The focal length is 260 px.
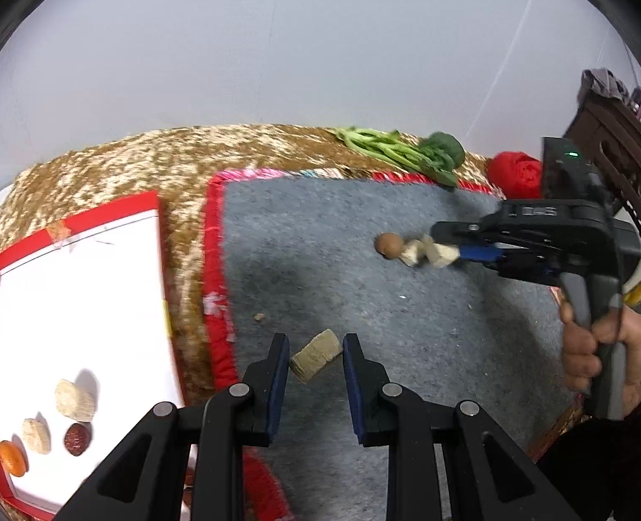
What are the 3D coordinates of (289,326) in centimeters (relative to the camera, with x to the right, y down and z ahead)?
(-2.2, 4.6, 17.5)

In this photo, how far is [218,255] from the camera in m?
0.19

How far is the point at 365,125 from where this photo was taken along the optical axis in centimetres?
36.9

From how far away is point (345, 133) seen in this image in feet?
1.08

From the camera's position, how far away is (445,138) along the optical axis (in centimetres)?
30.2

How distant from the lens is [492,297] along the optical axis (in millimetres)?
245

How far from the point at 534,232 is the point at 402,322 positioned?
0.421ft

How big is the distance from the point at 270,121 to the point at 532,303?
436mm

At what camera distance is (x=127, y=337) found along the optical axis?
0.466ft

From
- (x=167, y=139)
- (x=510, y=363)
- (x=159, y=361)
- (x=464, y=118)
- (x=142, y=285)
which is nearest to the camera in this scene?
(x=159, y=361)

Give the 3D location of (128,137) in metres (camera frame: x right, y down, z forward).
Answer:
(-0.261, -0.174, 0.254)

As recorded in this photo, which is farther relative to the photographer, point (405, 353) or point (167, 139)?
point (167, 139)

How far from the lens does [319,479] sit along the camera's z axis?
11.2 cm

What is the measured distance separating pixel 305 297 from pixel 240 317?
0.166 ft

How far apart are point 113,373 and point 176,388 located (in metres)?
0.05

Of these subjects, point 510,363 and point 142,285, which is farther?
point 510,363

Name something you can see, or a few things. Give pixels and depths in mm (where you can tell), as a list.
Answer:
- beige cut chunk (316, 356): 113 mm
- grey mat (319, 250): 217 mm
- dark red date (77, 439)
- loose beige chunk (412, 252): 231 mm
- round brown fruit (389, 245): 230 mm
- gold patterned cloth (151, 158): 237 mm

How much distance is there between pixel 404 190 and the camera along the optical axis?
289mm
